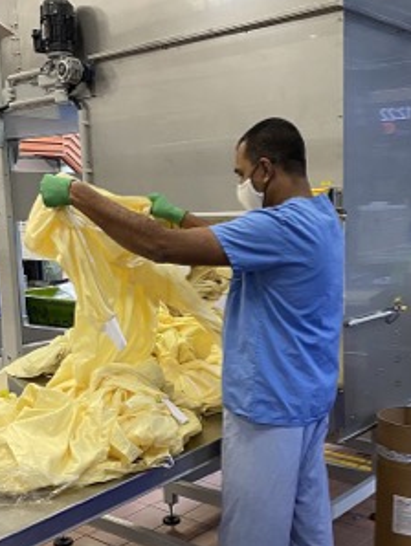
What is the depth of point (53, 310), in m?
3.463
